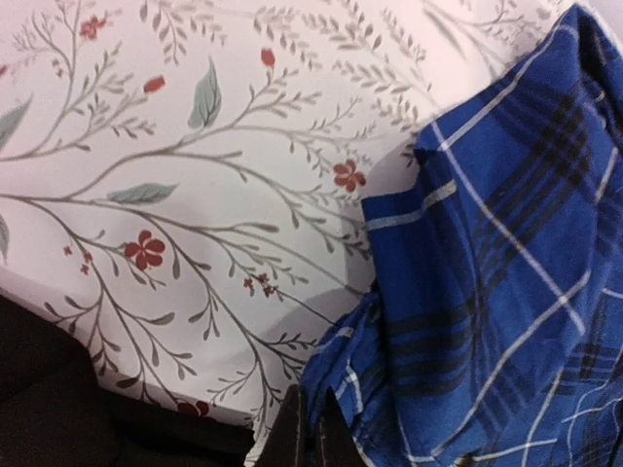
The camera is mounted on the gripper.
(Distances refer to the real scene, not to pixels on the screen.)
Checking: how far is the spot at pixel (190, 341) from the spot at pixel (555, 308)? about 0.170 metres
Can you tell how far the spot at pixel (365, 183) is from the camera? about 0.144 metres
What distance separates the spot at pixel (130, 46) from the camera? about 0.116 metres
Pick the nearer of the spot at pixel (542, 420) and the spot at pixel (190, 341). the spot at pixel (190, 341)
